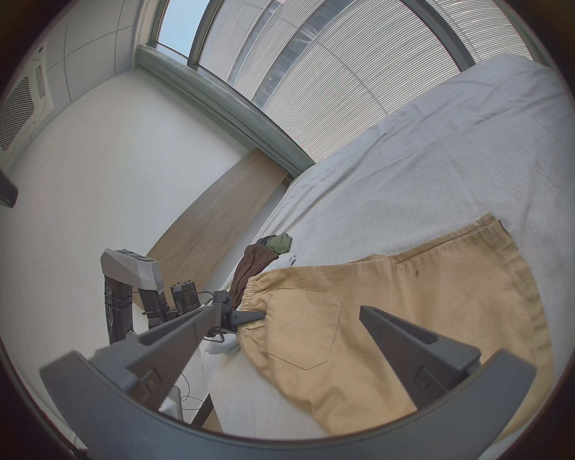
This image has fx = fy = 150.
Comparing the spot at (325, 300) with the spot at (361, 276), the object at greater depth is the spot at (325, 300).
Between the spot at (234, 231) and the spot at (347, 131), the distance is 108.7 centimetres.
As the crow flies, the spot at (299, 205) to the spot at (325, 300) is 58.3 centimetres.
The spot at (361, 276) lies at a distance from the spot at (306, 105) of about 126.6 centimetres.
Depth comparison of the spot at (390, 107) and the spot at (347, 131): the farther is the spot at (347, 131).
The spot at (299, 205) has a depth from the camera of 77.5 centimetres.
